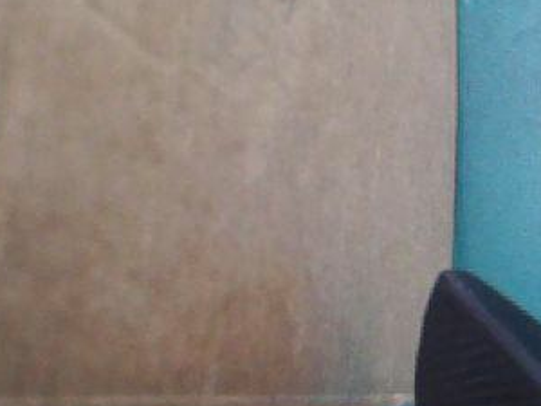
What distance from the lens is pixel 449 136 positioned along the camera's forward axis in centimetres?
21.5

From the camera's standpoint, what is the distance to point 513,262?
224 millimetres

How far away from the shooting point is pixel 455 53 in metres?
0.221

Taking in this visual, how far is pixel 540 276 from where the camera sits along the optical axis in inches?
8.74

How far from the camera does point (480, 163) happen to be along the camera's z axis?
22.7cm

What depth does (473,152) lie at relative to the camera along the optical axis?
22.7 centimetres

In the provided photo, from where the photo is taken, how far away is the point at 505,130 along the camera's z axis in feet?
0.743

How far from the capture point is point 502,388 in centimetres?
10.4
